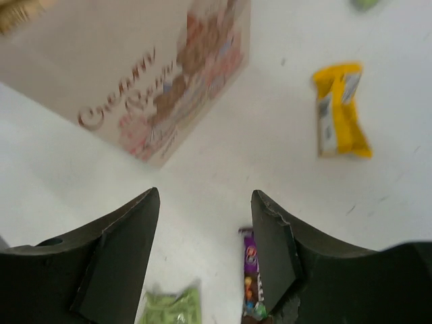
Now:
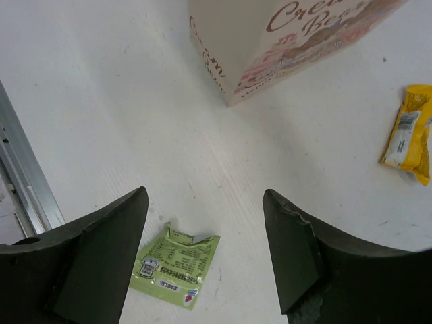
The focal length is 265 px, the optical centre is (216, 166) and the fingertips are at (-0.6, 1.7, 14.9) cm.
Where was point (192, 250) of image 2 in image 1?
[178, 307]
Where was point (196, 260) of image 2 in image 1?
[187, 315]
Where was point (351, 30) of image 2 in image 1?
[216, 67]
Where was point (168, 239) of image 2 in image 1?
[151, 306]
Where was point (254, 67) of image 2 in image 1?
[130, 143]
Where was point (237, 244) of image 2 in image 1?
[218, 285]
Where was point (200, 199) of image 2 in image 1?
[171, 258]
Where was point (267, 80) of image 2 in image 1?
[174, 136]
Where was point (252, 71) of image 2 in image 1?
[135, 145]
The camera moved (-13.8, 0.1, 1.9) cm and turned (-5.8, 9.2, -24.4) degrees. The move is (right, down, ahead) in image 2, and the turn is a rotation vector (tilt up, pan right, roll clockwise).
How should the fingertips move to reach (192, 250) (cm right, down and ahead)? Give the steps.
In image 1: (178, 307)
Lens distortion: small
With the camera's turn undone = (178, 307) rotated by (5.8, -9.2, 24.4) degrees = (86, 244)
Shift in x = 86 - 192 = -106 px
Pixels from centre = 86 - 216 = -130 px
Depth = (focal length × move right - pixels from centre × move ahead) / shift = (265 × (-13.8) - (-130) × 1.9) / (-106) = (-3657 - (-247)) / (-106) = -3410 / (-106) = 32.2 cm
Right of the camera = (x - centre x) × depth / focal length = (192 - 216) × 32.2 / 265 = -2.9 cm
Down from the camera = (y - centre y) × depth / focal length = (250 - 166) × 32.2 / 265 = 10.2 cm
Offset = (right, down, depth) - fingertips = (-2.9, 10.2, 32.2) - (-0.6, 1.7, 14.9) = (-2.3, 8.5, 17.3) cm
If I closed now, would that point be between the fingertips? no
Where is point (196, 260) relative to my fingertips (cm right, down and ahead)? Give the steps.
In image 1: (187, 315)
Lens distortion: small
With the camera's turn undone = (187, 315) rotated by (5.8, -9.2, 24.4) degrees = (92, 255)
Shift in x = 92 - 196 = -104 px
Pixels from centre = 92 - 216 = -124 px
Depth = (focal length × move right - pixels from centre × move ahead) / shift = (265 × (-13.8) - (-124) × 1.9) / (-104) = (-3657 - (-235.6)) / (-104) = -3421.4 / (-104) = 32.9 cm
Right of the camera ≈ -2.4 cm
Down from the camera ≈ 11.8 cm
Offset = (right, down, depth) - fingertips = (-2.4, 11.8, 32.9) - (-0.6, 1.7, 14.9) = (-1.8, 10.1, 18.0) cm
If I closed now, would that point be between the fingertips? no
